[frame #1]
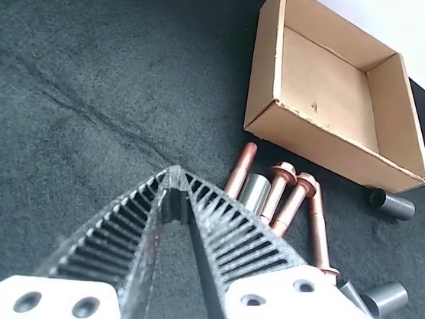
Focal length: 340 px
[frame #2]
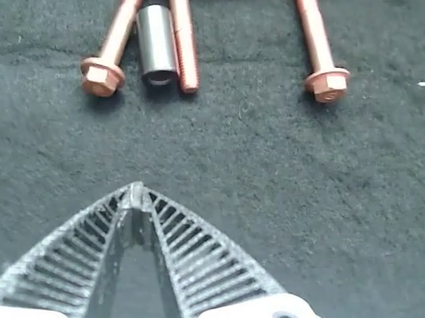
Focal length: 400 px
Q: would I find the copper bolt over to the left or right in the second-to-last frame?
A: right
